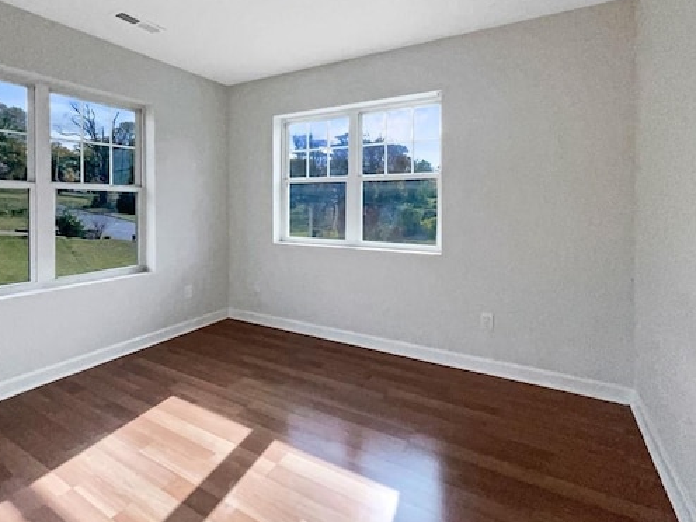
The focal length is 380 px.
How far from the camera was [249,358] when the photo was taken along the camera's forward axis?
3237 mm

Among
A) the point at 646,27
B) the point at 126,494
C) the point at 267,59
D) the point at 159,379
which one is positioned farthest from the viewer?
the point at 267,59

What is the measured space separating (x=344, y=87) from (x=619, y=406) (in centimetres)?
317

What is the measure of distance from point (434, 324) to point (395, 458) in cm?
140

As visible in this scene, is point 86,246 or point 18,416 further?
point 86,246

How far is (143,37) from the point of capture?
279 cm

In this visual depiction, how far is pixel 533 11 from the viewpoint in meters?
2.61

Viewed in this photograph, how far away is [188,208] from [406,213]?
215cm

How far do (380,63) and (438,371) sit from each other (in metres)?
2.60

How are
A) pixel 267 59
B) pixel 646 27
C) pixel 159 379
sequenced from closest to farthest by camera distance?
1. pixel 646 27
2. pixel 159 379
3. pixel 267 59

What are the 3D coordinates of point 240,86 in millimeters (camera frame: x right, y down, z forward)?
(-1187, -1917, 3994)

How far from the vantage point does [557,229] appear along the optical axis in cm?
279

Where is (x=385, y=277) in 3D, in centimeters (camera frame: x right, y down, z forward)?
(31, 13, 347)

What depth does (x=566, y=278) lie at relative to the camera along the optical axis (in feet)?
9.22

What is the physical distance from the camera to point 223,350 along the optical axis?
3.39 metres

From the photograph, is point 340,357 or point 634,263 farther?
point 340,357

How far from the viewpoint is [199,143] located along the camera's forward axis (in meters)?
3.77

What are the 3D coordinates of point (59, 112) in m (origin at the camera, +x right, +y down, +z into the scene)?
(-2.24, -1.15, 2.71)

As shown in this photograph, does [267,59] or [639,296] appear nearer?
[639,296]

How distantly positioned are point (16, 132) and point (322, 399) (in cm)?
285

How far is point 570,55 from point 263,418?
309cm

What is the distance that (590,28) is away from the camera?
8.42ft

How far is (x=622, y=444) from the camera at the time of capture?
7.44ft
